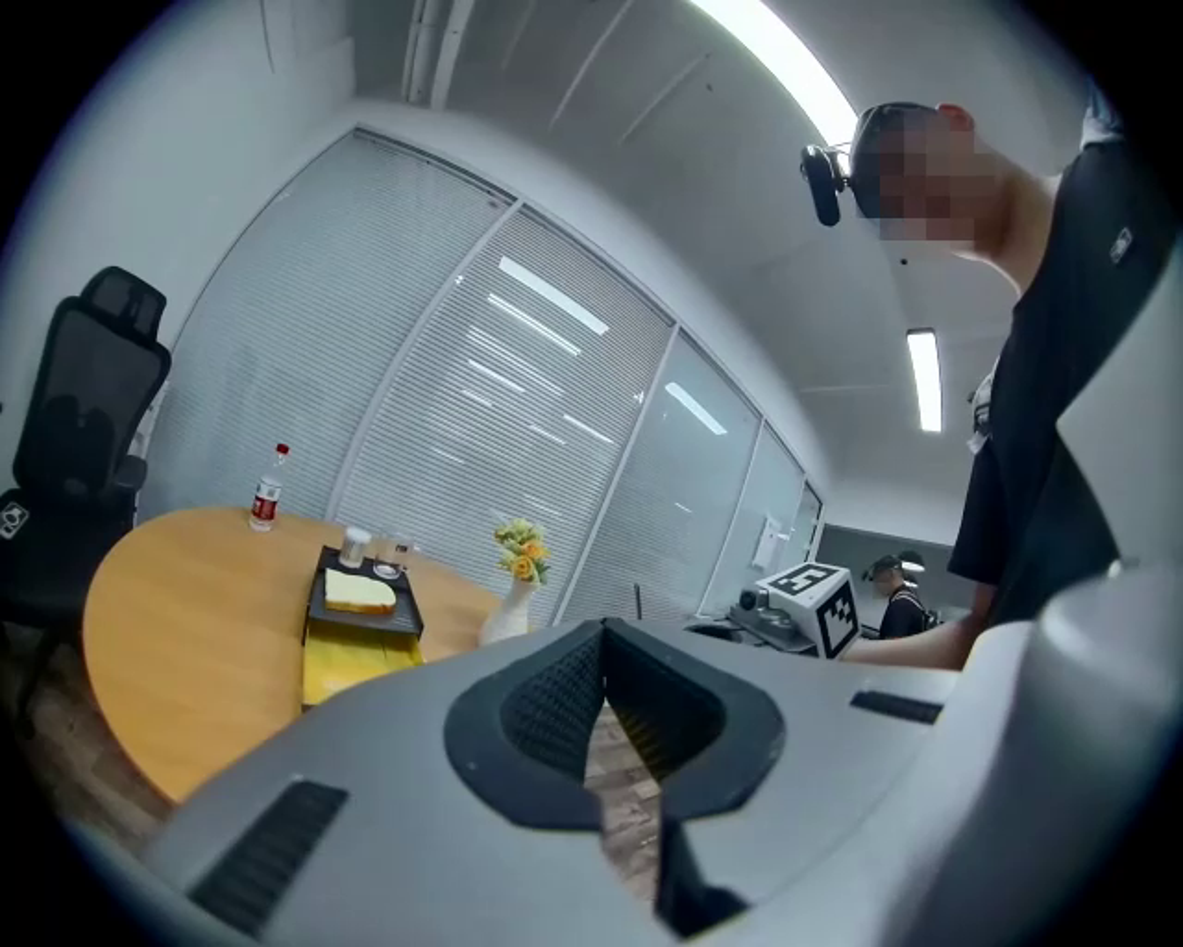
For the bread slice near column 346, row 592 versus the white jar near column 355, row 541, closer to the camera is the bread slice.
